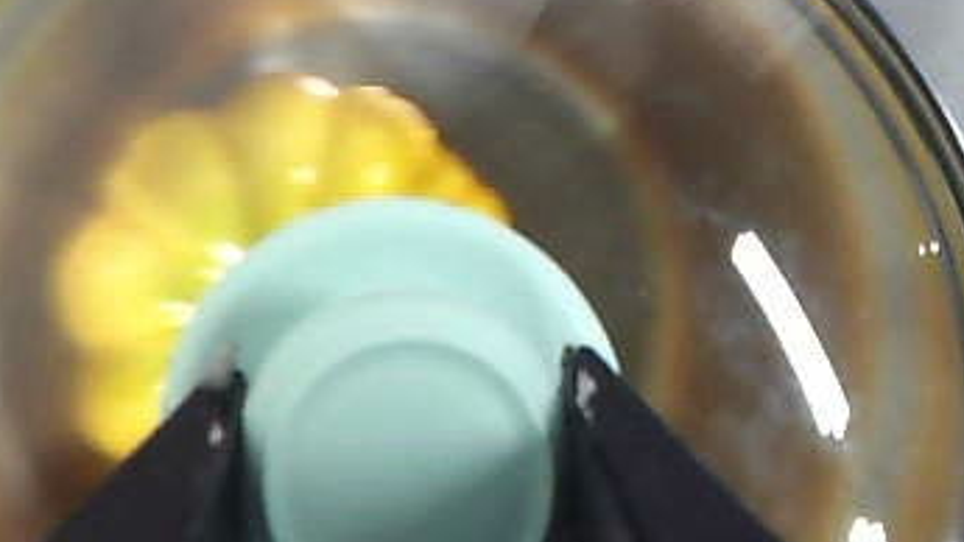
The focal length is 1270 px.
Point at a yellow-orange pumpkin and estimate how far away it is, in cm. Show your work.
Pixel: (219, 210)
Endpoints: (61, 331), (420, 114)
Size in pixels = sqrt((420 - 61)^2 + (331 - 114)^2) = 419 px
Actual size ≈ 5.4 cm
Depth = focal length * actual size / size in pixels = 1270 * 5.4 / 419 = 16.4 cm
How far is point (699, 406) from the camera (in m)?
0.16
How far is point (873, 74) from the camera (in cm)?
15.8
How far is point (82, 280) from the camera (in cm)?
16.2
